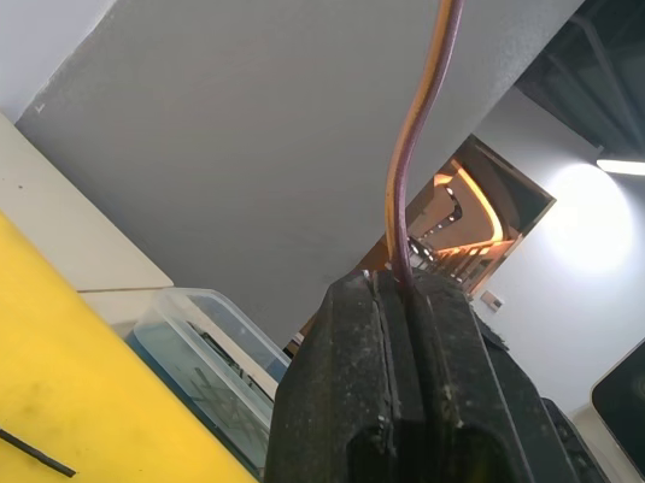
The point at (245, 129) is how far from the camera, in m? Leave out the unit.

0.752

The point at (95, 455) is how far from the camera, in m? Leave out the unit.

0.272

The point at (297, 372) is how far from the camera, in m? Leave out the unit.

0.066

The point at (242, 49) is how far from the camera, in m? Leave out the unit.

0.727

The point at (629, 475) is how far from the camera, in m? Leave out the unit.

0.155

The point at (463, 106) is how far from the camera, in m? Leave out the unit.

0.854

